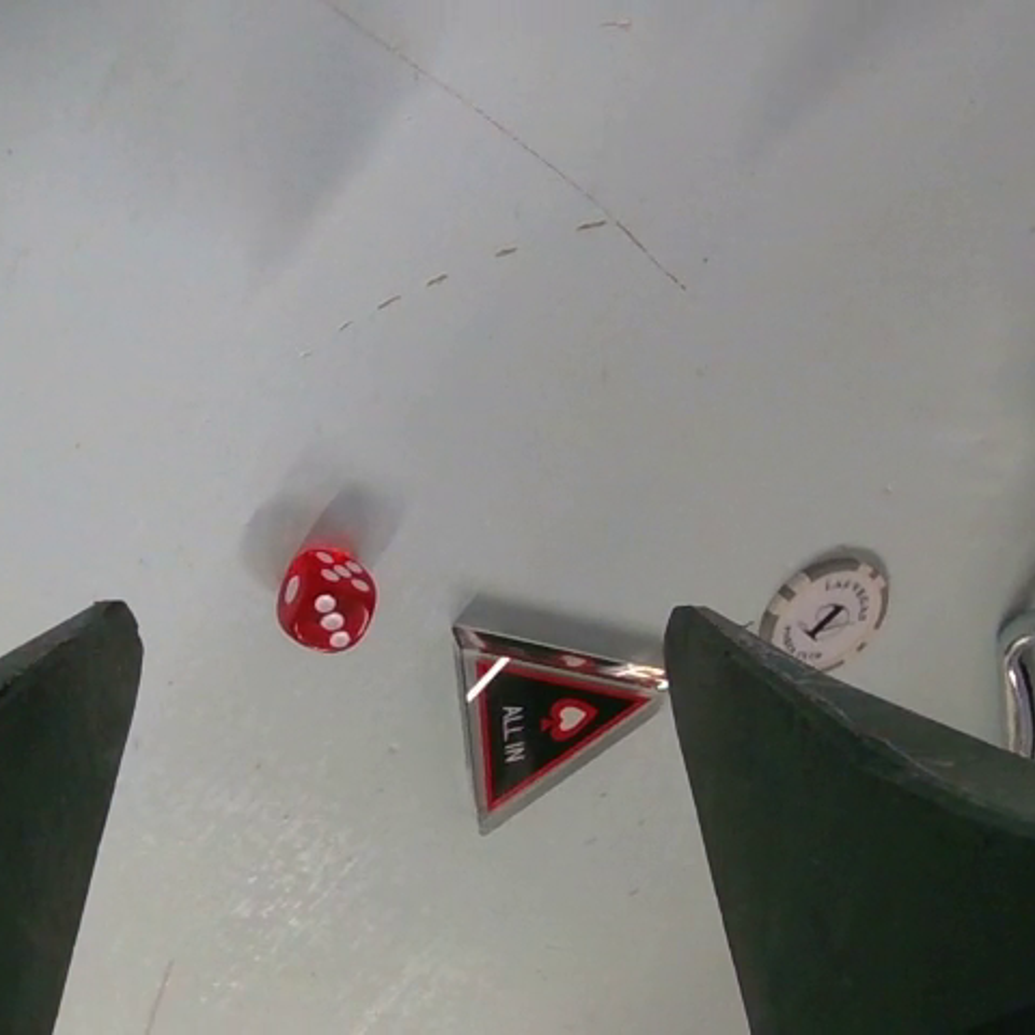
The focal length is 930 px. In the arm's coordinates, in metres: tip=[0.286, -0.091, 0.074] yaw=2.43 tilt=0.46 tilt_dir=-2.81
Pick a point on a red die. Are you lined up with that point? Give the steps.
Red die: at (328, 587)
Spot straight below the gripper: (322, 460)
Error right in the picture ≈ -0.003 m
Error up in the picture ≈ -0.025 m
Picture right, in the arm's axes = (cos(yaw), sin(yaw)) = (cos(2.43), sin(2.43)) = (-0.757, 0.653)
Picture up, in the arm's axes = (-sin(yaw), cos(yaw)) = (-0.653, -0.757)
Move = error right × picture right + error up × picture up = -0.003 × (-0.757, 0.653) + (-0.025) × (-0.653, -0.757) = (0.019, 0.017) m
Target = tip + move = (0.286, -0.091) + (0.019, 0.017) = (0.305, -0.074) m
Length of the move = √(0.019² + 0.017²) = 0.025 m
Lined up (within 0.02 m)? 0.025 ≥ 0.02, so no
